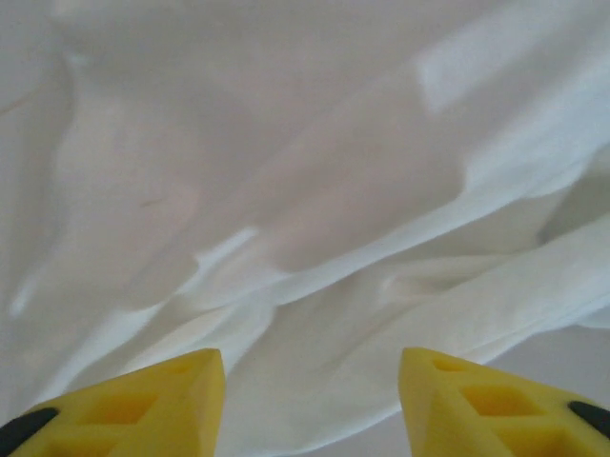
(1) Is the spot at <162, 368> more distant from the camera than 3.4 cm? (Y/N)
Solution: Y
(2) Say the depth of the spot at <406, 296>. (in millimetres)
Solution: ~191 mm
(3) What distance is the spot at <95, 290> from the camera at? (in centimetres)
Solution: ~17.2 cm
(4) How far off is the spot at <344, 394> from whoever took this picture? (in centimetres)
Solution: ~17.2 cm
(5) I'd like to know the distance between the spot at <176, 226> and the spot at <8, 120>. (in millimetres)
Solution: ~105 mm
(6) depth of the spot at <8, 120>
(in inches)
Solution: ~7.6 in
